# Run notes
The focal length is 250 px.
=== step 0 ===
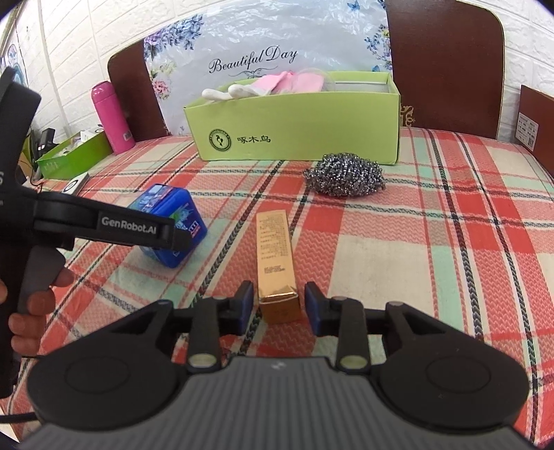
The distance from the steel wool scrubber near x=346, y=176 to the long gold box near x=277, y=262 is 0.116 m.
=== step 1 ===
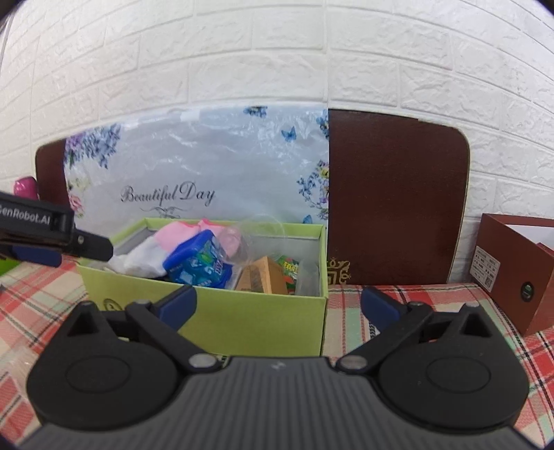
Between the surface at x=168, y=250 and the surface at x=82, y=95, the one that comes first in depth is the surface at x=168, y=250.
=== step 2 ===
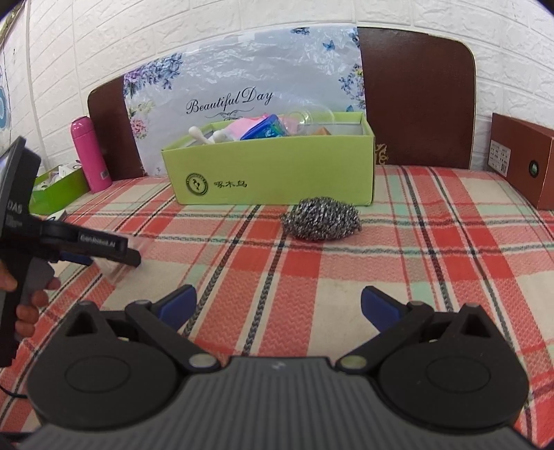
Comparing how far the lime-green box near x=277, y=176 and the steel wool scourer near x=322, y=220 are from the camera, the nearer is the steel wool scourer.
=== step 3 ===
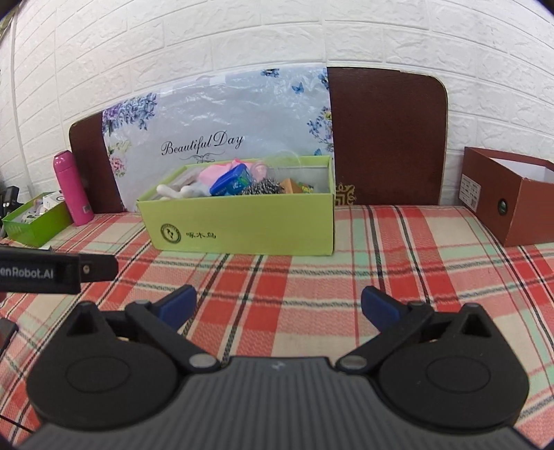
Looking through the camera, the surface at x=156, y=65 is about 0.404 m away.
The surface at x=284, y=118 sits 0.406 m from the camera.
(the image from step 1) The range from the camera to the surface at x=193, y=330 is 0.228 m.
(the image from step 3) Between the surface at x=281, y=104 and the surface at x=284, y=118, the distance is 0.025 m.
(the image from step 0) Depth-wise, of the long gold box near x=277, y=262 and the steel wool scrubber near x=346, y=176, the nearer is the long gold box.
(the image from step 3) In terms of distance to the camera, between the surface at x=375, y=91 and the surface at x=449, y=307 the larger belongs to the surface at x=375, y=91.
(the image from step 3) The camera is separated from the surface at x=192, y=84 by 0.400 m.
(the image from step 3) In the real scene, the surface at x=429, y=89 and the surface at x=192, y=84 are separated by 0.418 m, point to point.
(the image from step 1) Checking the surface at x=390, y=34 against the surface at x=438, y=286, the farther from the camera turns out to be the surface at x=438, y=286.
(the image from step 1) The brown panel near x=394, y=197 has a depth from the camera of 0.321 m.
